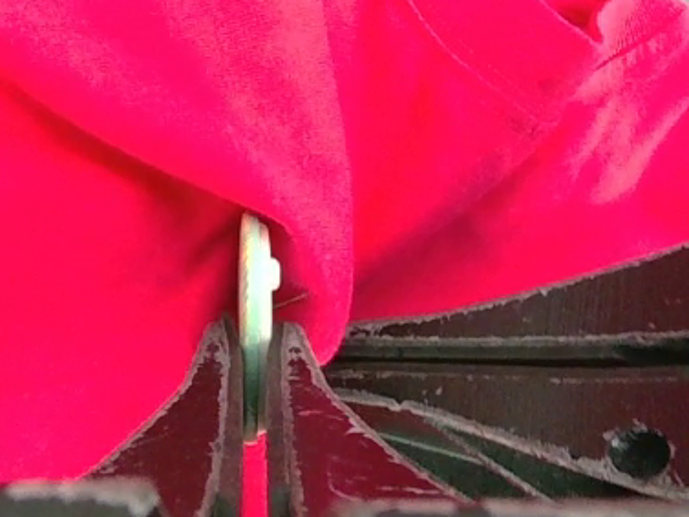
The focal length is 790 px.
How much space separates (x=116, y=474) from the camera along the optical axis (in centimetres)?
7.9

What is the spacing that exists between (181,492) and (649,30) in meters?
0.199

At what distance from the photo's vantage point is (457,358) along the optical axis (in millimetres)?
156

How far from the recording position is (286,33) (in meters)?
0.145

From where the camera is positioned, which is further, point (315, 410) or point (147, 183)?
point (147, 183)

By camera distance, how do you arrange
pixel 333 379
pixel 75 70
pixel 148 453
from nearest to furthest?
1. pixel 148 453
2. pixel 75 70
3. pixel 333 379

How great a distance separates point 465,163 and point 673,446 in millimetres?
81

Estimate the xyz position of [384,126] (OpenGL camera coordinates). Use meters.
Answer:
(0.009, 0.030, -0.180)

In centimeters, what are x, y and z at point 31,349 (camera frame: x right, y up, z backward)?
(-5.9, -1.7, -14.3)

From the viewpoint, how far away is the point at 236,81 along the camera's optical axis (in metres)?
0.141

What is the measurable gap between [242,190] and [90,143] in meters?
0.031

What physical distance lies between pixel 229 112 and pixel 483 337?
6.3 cm

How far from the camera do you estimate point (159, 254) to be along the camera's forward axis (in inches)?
6.01

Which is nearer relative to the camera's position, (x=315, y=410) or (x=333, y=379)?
(x=315, y=410)

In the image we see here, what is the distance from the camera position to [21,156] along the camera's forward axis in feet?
0.447

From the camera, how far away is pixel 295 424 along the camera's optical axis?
9.4 centimetres

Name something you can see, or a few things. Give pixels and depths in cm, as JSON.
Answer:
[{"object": "brooch", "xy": [258, 298], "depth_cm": 13.4}]

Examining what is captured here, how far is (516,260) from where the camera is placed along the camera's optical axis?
199 mm
